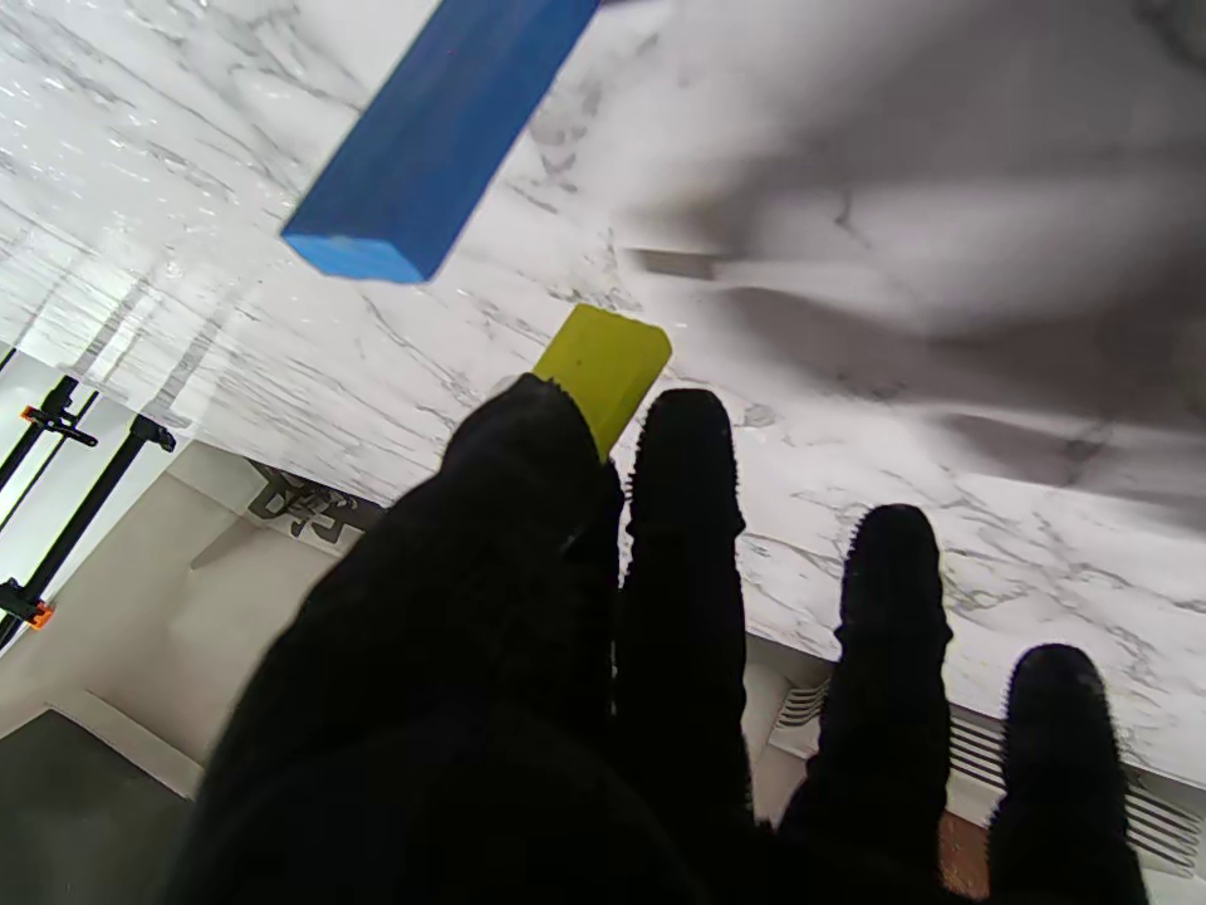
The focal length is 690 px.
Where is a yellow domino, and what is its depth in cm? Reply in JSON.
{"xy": [606, 356], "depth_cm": 11.8}
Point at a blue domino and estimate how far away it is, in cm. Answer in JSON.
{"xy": [377, 221], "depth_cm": 7.0}
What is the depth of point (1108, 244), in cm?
8.7
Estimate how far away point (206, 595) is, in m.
0.82
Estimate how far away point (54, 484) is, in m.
3.09
